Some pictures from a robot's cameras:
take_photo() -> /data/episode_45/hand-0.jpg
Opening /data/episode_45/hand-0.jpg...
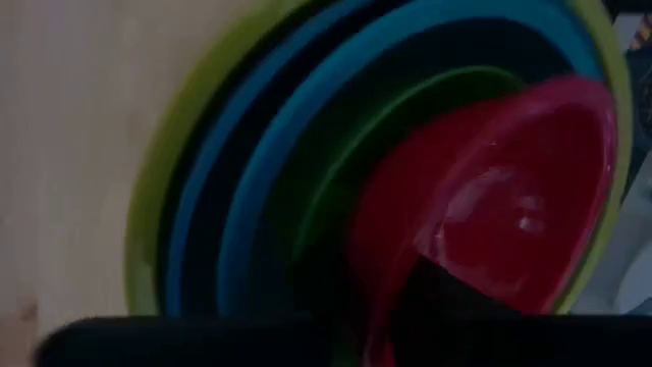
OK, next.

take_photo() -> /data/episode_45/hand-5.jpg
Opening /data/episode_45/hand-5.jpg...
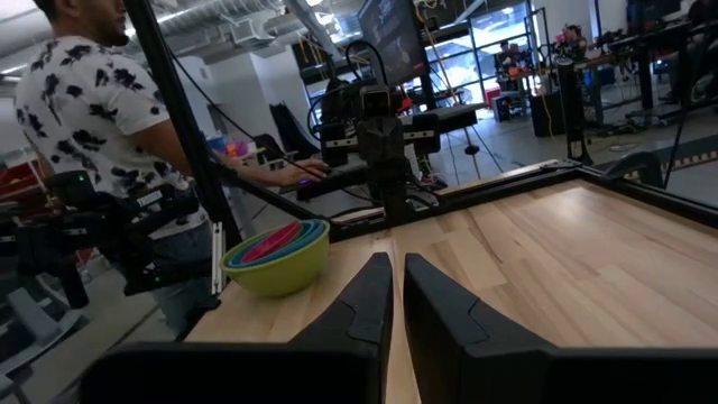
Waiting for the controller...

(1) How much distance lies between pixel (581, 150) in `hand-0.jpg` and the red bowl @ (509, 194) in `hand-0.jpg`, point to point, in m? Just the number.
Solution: 0.029
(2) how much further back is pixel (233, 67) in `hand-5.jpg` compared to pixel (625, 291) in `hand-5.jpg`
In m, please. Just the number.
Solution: 3.754
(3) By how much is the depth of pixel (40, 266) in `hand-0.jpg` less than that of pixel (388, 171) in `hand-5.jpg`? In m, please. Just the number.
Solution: 0.578
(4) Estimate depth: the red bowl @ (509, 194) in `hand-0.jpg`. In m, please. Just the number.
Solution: 0.135
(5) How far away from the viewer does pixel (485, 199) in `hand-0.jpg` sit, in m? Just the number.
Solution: 0.134
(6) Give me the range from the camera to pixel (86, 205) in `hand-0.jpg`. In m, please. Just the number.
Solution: 0.137
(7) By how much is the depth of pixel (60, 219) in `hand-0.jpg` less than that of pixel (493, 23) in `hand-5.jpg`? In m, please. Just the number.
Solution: 4.543
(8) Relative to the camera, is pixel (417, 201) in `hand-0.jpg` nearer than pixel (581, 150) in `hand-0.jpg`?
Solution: yes
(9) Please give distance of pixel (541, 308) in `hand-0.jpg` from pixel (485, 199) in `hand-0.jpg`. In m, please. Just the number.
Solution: 0.050
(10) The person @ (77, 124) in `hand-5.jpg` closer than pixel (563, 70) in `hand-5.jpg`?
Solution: yes
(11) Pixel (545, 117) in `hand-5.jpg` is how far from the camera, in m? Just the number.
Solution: 3.867
